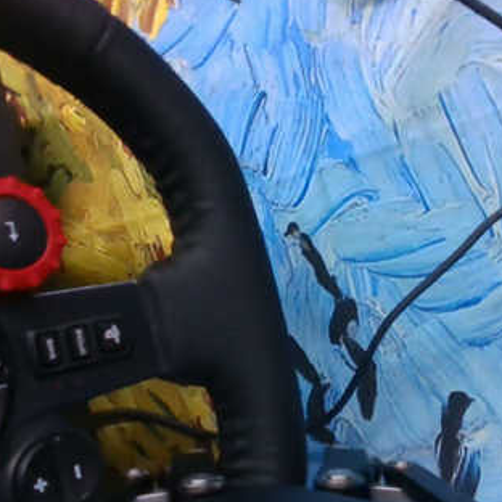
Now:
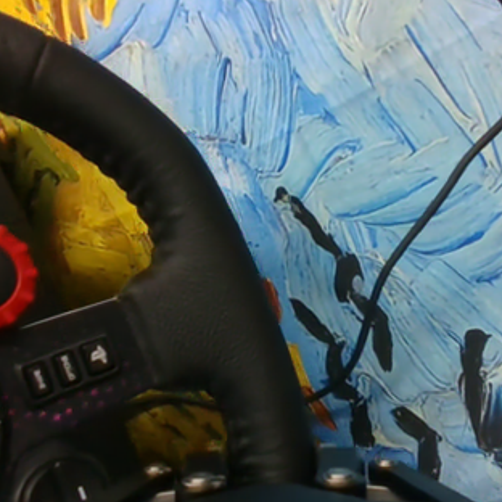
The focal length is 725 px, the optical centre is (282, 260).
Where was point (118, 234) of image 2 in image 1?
[121, 241]
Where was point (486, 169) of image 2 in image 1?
[492, 239]
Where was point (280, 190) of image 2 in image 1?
[292, 225]
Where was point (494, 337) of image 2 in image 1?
[477, 401]
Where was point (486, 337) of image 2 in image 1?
[469, 400]
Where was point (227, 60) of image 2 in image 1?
[263, 93]
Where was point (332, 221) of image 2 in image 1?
[337, 263]
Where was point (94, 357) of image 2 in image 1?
[107, 336]
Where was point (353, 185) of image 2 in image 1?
[363, 232]
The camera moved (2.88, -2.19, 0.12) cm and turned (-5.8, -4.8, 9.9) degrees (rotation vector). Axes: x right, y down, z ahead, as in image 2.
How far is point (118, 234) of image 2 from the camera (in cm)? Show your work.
Same point in image 1: (121, 241)
Lens distortion: small
Corrected for the turn = (121, 241) rotated by (5.8, 4.8, -9.9) degrees = (176, 191)
Disparity in x = 176 - 118 = 58 px
Pixels from centre = 176 - 282 = -106 px
Depth = (focal length · move right - pixels from centre · move ahead) / disparity = (725 · 2.88 - (-106) · 0.12) / 58 = (2088 - (-12.72)) / 58 = 2100.72 / 58 = 36.2 cm
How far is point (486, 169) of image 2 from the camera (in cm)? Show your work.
Same point in image 1: (492, 239)
Lens distortion: small
Corrected for the turn = (492, 239) rotated by (5.8, 4.8, -9.9) degrees = (549, 121)
Disparity in x = 549 - 486 = 63 px
Pixels from centre = 549 - 282 = 267 px
Depth = (focal length · move right - pixels from centre · move ahead) / disparity = (725 · 2.88 - 267 · 0.12) / 63 = (2088 - 32.04) / 63 = 2055.96 / 63 = 32.6 cm
